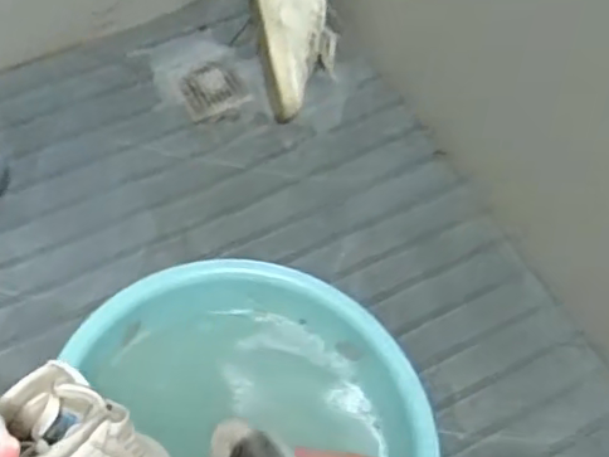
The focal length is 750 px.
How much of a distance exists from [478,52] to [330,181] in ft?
0.784

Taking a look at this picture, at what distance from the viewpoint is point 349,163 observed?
3.320 ft

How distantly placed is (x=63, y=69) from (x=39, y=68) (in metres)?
0.035

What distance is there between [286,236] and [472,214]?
0.241 m

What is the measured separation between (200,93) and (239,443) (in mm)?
597

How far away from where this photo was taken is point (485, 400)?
0.896m

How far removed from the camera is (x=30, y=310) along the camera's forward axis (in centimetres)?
86.3

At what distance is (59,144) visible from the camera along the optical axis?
38.49 inches

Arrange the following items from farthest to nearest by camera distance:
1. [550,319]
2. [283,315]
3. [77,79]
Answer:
[77,79] → [550,319] → [283,315]

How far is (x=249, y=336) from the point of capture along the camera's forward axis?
0.811 meters

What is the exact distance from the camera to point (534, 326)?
3.031 ft

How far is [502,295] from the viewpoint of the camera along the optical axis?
94.1cm

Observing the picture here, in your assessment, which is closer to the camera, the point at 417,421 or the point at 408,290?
the point at 417,421

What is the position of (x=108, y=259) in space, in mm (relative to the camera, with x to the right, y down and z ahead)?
(-245, 39, 914)

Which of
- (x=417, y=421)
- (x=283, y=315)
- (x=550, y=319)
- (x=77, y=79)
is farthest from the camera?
(x=77, y=79)

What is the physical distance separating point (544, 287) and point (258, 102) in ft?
1.453

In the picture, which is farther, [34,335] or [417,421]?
[34,335]

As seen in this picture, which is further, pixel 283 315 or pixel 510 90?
pixel 510 90

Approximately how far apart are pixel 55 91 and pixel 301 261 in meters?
0.420

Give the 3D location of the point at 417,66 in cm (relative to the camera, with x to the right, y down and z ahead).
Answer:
(14.7, -21.7, 105.6)

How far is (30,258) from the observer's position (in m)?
0.902

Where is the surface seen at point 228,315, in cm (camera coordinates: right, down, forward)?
(-8.4, 9.6, 81.6)

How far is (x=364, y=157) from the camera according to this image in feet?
3.349
